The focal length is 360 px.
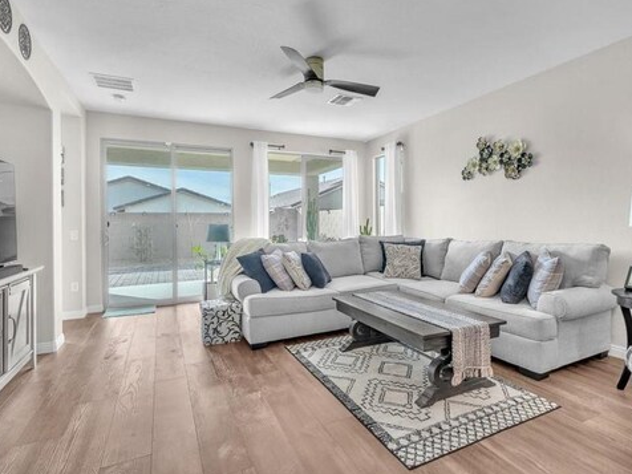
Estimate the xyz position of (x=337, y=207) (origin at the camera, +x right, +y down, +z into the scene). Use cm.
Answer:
(43, -56, 657)

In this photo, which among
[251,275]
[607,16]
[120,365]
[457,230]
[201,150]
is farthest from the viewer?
[201,150]

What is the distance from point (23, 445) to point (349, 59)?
11.8ft

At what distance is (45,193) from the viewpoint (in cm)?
341

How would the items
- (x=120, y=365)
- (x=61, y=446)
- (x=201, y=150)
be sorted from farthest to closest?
(x=201, y=150) → (x=120, y=365) → (x=61, y=446)

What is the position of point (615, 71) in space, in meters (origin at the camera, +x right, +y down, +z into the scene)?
(2.63, -1.46, 2.93)

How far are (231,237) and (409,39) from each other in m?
3.86

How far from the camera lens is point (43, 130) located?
133 inches

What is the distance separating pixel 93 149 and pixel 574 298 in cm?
577

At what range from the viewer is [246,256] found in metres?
3.87

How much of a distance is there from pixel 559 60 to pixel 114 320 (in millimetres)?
5732

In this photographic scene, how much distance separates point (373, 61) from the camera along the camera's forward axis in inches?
130

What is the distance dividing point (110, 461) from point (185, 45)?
2997mm

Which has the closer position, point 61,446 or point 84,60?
point 61,446

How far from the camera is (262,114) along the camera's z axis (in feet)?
16.3

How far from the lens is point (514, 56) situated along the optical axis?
3163 millimetres

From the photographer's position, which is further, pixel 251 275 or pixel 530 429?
pixel 251 275

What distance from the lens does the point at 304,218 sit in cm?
631

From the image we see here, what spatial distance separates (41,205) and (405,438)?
11.8 feet

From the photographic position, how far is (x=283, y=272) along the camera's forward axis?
3785mm

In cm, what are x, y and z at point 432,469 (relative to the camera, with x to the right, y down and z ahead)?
(58, 114, 178)

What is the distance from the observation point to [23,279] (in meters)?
2.92

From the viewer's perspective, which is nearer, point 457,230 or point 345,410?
point 345,410
